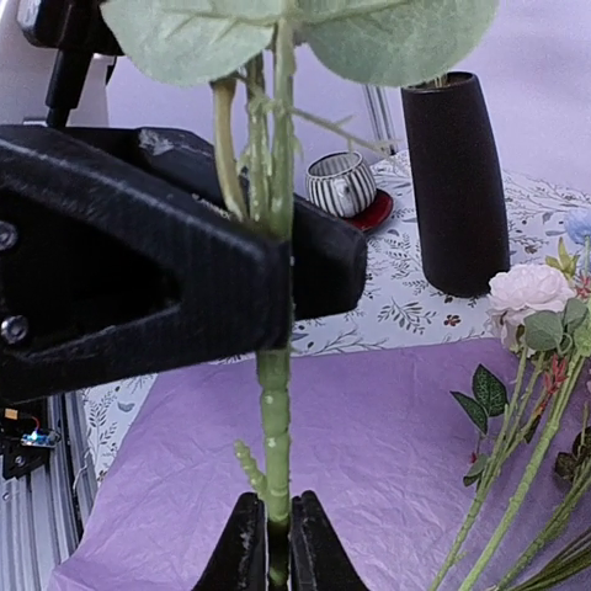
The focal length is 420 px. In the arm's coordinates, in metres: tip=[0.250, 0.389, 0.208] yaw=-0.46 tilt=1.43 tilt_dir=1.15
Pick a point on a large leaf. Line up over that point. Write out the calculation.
Large leaf: pixel (180, 48)
Spot straight below the gripper: (277, 507)
Error right in the picture ≈ 0.015 m (measured in the arm's xy plane; from this camera angle, the point appears left of the landing spot)
Error up in the picture ≈ 0.030 m
Picture right, in the arm's axes = (cos(yaw), sin(yaw)) = (cos(-0.46), sin(-0.46)) = (0.896, -0.444)
Picture up, in the arm's axes = (-sin(yaw), cos(yaw)) = (0.444, 0.896)
Move = error right × picture right + error up × picture up = 0.015 × (0.896, -0.444) + 0.030 × (0.444, 0.896) = (0.027, 0.020) m
Target = tip + move = (0.250, 0.389) + (0.027, 0.020) = (0.277, 0.409) m
Length of the move = √(0.027² + 0.020²) = 0.034 m
Lined up to begin with (within 0.02 m)? 0.034 ≥ 0.02, so no
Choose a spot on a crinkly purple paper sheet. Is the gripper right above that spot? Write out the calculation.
Crinkly purple paper sheet: pixel (383, 443)
Spot straight below the gripper: (277, 507)
Error right in the picture ≈ 0.028 m
Error up in the picture ≈ 0.140 m
Picture right, in the arm's axes = (cos(yaw), sin(yaw)) = (cos(-0.46), sin(-0.46)) = (0.896, -0.444)
Picture up, in the arm's axes = (-sin(yaw), cos(yaw)) = (0.444, 0.896)
Move = error right × picture right + error up × picture up = 0.028 × (0.896, -0.444) + 0.140 × (0.444, 0.896) = (0.087, 0.113) m
Target = tip + move = (0.250, 0.389) + (0.087, 0.113) = (0.337, 0.502) m
Length of the move = √(0.087² + 0.113²) = 0.143 m
Lined up (within 0.02 m)? 0.143 ≥ 0.02, so no
